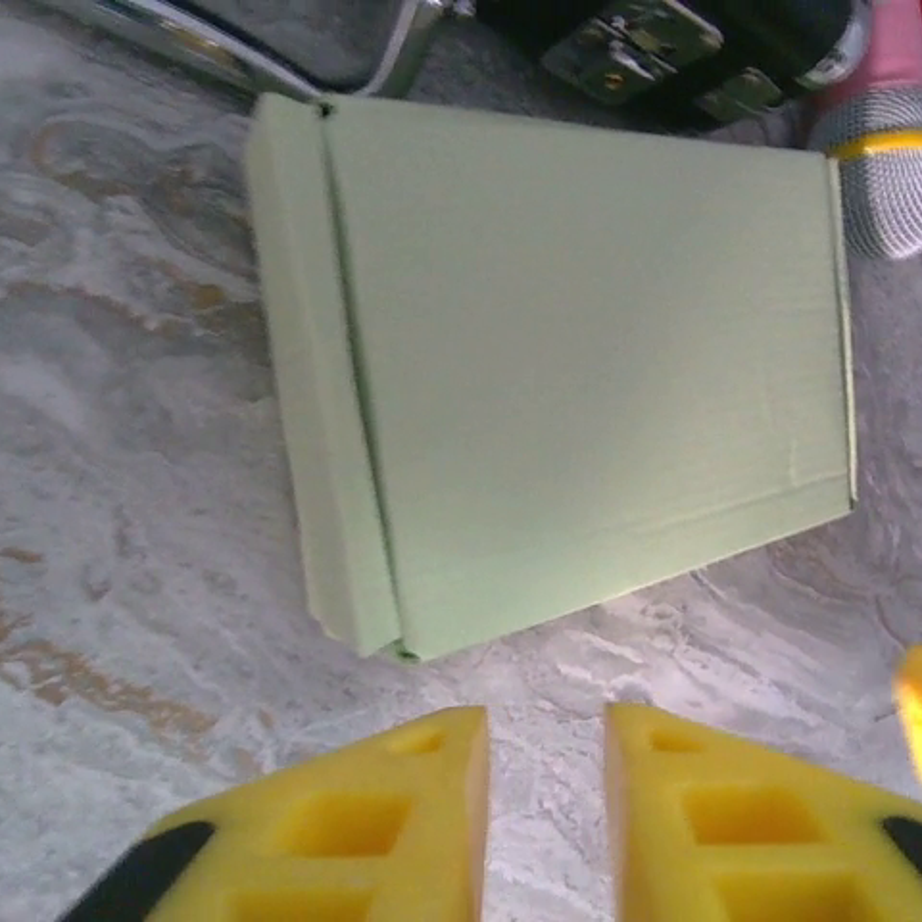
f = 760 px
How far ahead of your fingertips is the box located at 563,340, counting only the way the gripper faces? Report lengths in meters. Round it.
0.08 m

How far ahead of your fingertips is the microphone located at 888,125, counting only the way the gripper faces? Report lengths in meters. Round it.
0.19 m

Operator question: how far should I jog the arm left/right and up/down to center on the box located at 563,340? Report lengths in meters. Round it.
right by 0.00 m; up by 0.03 m

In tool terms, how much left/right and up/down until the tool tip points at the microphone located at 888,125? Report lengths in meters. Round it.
right by 0.11 m; up by 0.07 m

